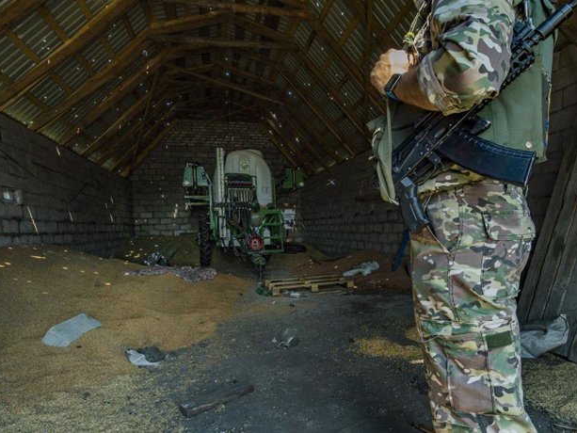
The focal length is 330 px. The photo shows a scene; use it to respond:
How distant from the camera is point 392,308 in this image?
3.66 m

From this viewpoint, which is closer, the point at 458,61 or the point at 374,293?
the point at 458,61

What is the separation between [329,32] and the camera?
569 cm

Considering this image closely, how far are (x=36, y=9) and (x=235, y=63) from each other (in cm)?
529

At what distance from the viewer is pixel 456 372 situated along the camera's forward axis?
3.43 feet

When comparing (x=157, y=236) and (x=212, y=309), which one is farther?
(x=157, y=236)

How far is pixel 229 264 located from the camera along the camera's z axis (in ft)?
24.7

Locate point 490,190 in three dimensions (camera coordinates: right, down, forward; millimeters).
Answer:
(640, -82, 1084)

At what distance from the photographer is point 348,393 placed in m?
1.87

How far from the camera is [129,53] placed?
5.42 metres

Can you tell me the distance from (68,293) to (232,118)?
923 centimetres

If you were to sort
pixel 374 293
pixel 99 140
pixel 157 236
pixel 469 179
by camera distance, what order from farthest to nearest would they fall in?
pixel 157 236, pixel 99 140, pixel 374 293, pixel 469 179

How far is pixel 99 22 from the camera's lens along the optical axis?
434cm

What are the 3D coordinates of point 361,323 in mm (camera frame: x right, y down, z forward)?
(687, 1006, 3165)

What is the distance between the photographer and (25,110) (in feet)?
15.8

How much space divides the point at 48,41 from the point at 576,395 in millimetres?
6045

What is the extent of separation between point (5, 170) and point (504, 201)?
559 cm

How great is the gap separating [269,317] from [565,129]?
310 centimetres

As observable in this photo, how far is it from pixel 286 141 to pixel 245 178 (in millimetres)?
4366

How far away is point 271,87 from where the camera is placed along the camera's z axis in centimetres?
886

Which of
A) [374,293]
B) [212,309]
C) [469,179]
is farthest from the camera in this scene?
[374,293]

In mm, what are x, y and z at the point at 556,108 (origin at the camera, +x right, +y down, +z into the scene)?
(2334, -940, 3002)

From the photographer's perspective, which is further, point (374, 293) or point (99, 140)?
point (99, 140)
